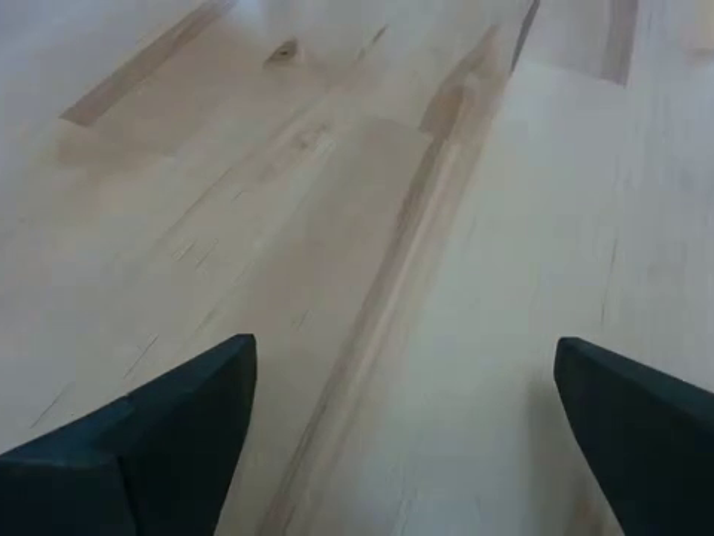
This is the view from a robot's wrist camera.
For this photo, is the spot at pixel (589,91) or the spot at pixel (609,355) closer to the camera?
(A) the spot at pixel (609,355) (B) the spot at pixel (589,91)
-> A
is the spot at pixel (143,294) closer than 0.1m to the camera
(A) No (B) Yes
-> A
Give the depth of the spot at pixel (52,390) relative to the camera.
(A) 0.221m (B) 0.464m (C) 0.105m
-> C
